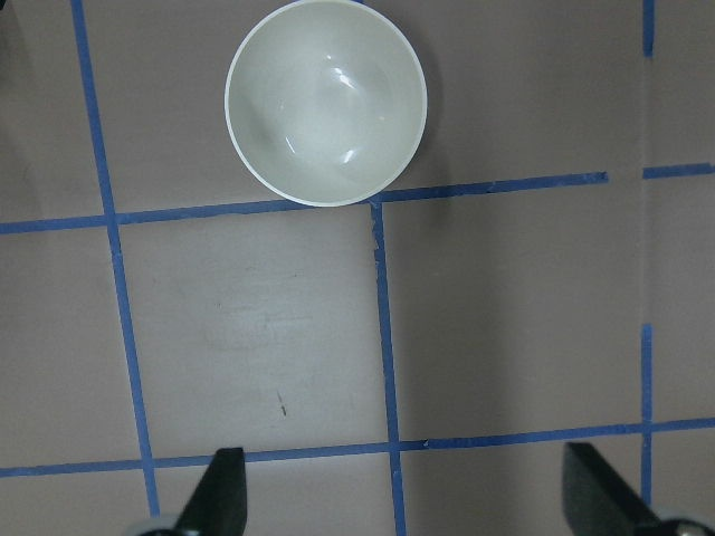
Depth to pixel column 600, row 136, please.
~17.8 inches
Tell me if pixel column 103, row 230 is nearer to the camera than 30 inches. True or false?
True
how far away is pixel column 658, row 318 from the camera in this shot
~18.7 inches
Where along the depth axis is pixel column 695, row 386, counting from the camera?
~19.1 inches
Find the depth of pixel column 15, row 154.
~18.2 inches
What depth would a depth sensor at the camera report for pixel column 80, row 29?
~17.5 inches
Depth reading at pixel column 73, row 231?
~18.6 inches
